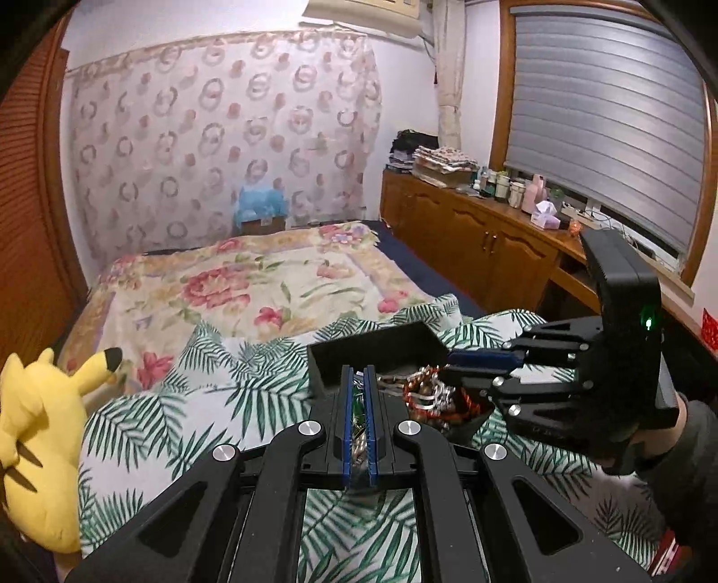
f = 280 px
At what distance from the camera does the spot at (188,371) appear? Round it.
Depth: 20 inches.
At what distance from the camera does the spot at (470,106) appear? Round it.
Depth: 61 inches.
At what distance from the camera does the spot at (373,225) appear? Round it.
Depth: 58 inches.
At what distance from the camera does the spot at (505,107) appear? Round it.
Depth: 52 inches.
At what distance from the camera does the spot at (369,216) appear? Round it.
Depth: 88 inches.
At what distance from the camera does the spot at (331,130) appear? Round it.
Depth: 67 inches.
